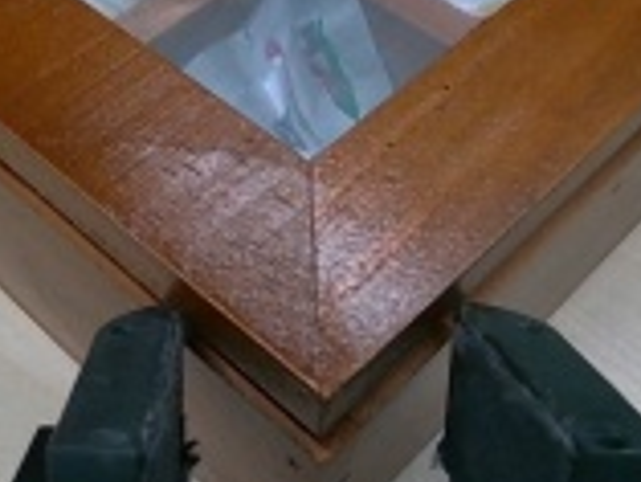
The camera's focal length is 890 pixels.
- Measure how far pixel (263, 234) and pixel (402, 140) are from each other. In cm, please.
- They're about 1.8 centimetres apart.
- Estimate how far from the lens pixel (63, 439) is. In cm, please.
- 6.8 centimetres or so.
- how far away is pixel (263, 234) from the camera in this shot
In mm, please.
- Close to 86 millimetres.
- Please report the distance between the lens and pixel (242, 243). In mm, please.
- Roughly 86 millimetres.
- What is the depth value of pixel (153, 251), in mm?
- The camera is 85 millimetres from pixel (153, 251).
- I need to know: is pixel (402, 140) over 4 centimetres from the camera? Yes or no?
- Yes
